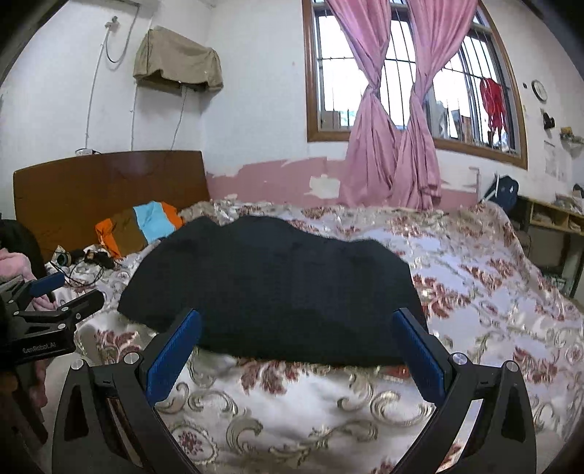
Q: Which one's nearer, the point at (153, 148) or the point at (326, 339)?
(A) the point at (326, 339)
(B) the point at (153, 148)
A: (A)
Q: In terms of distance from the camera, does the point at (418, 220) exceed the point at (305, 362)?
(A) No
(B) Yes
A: (B)
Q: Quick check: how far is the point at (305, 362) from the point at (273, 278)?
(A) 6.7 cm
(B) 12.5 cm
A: (B)
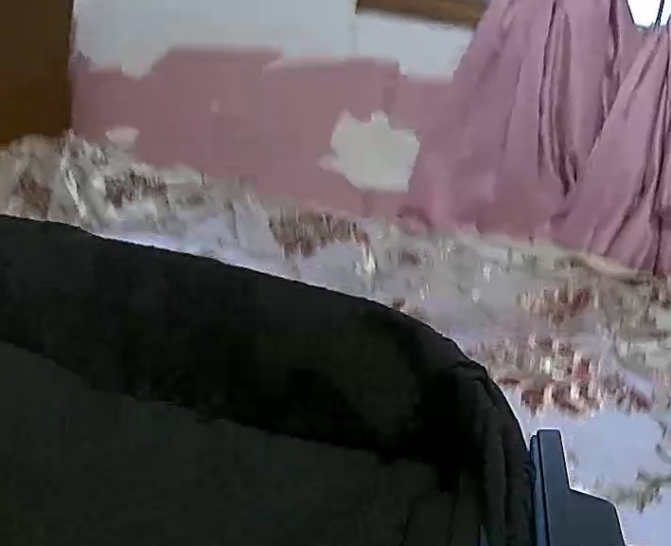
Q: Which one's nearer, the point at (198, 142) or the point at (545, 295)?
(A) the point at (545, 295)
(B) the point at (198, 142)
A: (A)
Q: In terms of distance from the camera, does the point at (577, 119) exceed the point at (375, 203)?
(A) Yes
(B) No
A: (B)
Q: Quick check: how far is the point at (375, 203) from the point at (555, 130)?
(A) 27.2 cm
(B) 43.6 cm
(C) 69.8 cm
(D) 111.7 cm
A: (B)
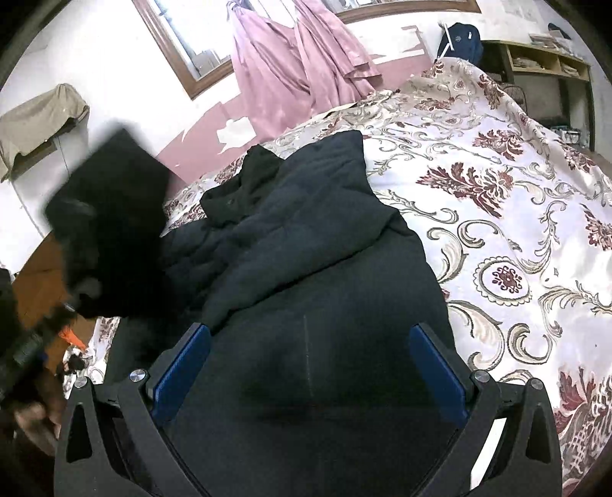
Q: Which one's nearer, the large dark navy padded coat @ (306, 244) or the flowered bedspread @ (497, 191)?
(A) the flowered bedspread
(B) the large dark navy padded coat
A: (B)
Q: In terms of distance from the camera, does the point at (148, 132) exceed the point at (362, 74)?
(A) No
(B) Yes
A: (B)
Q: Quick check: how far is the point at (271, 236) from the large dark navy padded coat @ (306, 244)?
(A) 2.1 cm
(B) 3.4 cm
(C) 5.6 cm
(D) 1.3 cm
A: (C)
